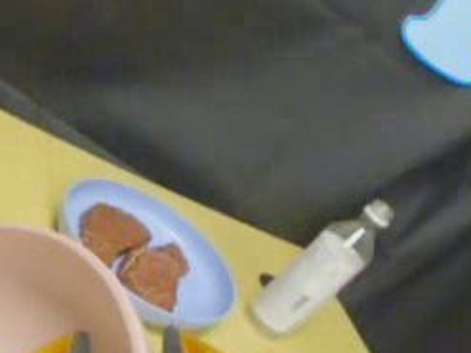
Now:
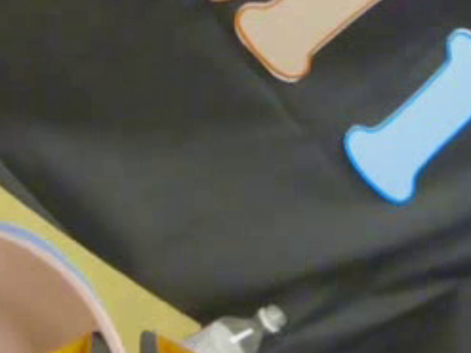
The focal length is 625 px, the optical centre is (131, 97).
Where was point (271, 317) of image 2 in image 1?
[380, 212]
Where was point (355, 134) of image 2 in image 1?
[410, 25]
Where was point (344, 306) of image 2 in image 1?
[444, 203]
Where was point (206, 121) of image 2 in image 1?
[266, 43]
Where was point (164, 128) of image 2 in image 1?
[228, 58]
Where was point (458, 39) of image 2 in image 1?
out of view
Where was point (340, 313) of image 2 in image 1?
[442, 212]
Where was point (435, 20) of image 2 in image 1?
out of view
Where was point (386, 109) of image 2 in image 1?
out of view
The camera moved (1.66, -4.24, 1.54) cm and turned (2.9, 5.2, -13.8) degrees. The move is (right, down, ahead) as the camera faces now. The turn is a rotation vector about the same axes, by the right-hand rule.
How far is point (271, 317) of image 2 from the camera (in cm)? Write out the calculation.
Match in image 1: (380, 212)
Lens distortion: too large to triangulate
Depth by eye: about 59.6 cm
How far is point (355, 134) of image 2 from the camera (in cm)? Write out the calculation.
Match in image 1: (410, 25)
Lens distortion: too large to triangulate
Depth by eye: about 88.5 cm
